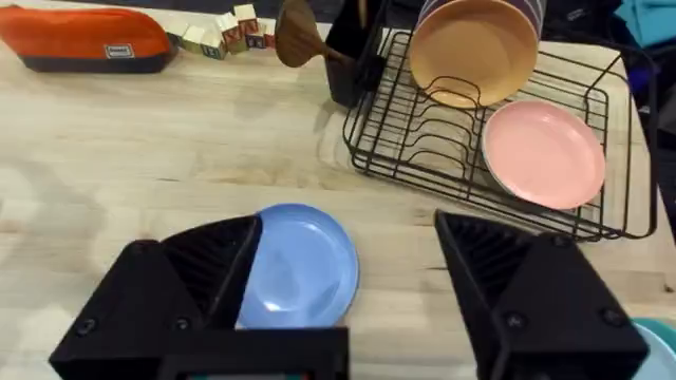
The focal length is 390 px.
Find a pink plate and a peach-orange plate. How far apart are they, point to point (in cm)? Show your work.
Pink plate: pixel (543, 152), depth ~ 57.7 cm
Peach-orange plate: pixel (475, 36), depth ~ 55.0 cm
Difference across the image ~ 19.7 cm
Depth difference = 57.7 - 55.0 = 2.7 cm
Total distance = sqrt(difference across the image**2 + depth difference**2) = sqrt(19.7**2 + 2.7**2) = 19.9 cm
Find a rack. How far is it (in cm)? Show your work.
Location: (412, 137)
Edges: (346, 120), (646, 152)
Apparent size = sqrt((646 - 346)**2 + (152 - 120)**2) = 302 px
Actual size ~ 48.8 cm
Distance = focal length * actual size / apparent size = 390 * 48.8 / 302 = 63.0 cm
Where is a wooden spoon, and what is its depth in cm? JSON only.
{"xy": [299, 43], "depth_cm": 42.8}
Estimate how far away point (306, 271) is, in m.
0.512
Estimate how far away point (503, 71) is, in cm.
57.3
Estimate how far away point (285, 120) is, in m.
0.602
